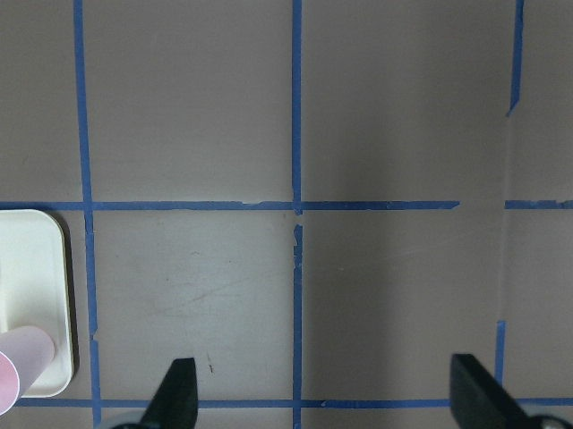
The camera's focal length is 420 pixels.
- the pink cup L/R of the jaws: left
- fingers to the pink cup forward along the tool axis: 26.7 cm
